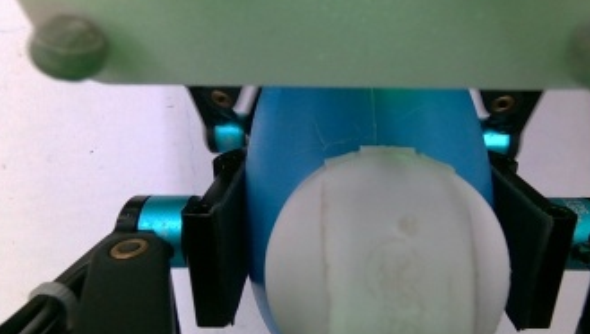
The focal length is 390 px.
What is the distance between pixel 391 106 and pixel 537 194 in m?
0.038

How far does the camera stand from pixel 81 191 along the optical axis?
1.032 feet

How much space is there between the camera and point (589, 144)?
269mm

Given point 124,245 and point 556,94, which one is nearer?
point 124,245

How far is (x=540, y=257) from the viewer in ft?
0.240

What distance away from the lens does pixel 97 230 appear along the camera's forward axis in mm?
313

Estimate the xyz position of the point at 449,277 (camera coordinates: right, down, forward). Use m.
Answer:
(0.022, 0.016, 0.055)

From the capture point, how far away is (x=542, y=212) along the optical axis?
0.073 metres

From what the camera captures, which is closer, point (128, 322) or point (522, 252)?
point (128, 322)

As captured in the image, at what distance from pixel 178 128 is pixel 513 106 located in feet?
0.802

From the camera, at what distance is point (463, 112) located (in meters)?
0.083

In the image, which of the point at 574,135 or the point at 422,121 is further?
the point at 574,135

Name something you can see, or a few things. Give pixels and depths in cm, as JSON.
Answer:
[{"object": "white cap", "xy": [386, 255], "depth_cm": 5.6}]

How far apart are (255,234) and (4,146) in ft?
1.049

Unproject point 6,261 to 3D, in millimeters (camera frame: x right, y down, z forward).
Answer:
(-226, 74, 323)

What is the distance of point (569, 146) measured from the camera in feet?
0.887

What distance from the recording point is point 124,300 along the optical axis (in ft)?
0.198

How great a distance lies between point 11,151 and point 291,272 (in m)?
0.340
